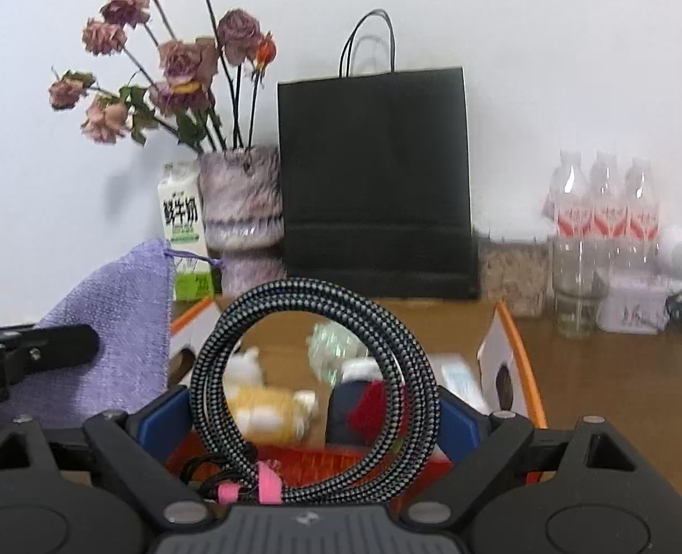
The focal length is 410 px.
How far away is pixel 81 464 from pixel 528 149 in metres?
0.643

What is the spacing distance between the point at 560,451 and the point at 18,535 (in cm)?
10.8

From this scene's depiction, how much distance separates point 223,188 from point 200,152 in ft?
0.268

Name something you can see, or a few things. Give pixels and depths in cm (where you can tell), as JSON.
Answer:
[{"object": "cable coil", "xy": [314, 387]}, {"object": "box", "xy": [515, 354], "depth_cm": 32.0}]

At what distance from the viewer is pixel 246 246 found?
59.4 centimetres

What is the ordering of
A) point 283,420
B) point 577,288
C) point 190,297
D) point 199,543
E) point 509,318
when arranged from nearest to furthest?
1. point 199,543
2. point 283,420
3. point 509,318
4. point 577,288
5. point 190,297

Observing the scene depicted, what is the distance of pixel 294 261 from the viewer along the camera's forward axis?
59.2 centimetres

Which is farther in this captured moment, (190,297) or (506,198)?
(190,297)

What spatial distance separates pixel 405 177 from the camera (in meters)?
0.516

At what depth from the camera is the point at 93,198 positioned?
0.804m

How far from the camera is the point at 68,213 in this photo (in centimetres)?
84.1

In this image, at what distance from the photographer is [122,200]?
30.88 inches

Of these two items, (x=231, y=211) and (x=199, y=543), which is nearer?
(x=199, y=543)

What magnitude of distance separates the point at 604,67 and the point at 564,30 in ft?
0.268

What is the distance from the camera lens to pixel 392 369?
122mm

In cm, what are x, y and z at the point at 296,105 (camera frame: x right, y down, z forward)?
(-5.7, -23.3, 52.7)

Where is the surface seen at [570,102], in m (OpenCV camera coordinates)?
(0.352, -0.265, 0.519)

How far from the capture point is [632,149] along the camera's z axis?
1.671 ft
